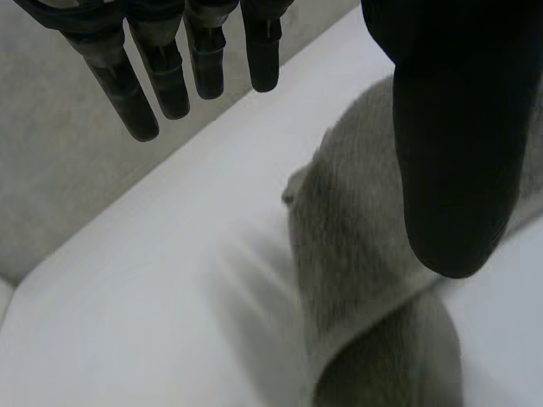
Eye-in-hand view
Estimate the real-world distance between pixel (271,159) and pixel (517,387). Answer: 12.9 in
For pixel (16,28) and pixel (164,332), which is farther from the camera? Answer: pixel (16,28)
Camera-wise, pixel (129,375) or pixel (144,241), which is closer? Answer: pixel (129,375)
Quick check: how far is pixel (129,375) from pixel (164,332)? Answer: 1.6 in
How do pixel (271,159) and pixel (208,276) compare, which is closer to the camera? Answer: pixel (208,276)
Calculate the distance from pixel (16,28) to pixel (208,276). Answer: 21.1 in
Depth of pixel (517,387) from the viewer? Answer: 5.2 in
